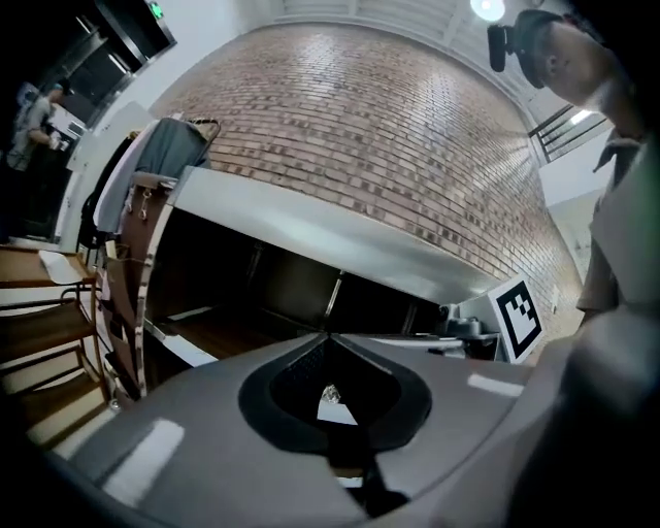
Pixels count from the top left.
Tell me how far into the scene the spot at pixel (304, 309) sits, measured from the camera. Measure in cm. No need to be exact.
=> 60 cm.
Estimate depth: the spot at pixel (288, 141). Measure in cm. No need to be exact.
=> 74 cm.
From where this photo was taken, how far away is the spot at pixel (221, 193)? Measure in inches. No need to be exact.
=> 8 in.
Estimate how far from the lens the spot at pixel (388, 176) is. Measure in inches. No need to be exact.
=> 29 in.
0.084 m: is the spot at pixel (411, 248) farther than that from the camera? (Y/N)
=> Y.
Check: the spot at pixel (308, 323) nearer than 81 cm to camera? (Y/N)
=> Y.
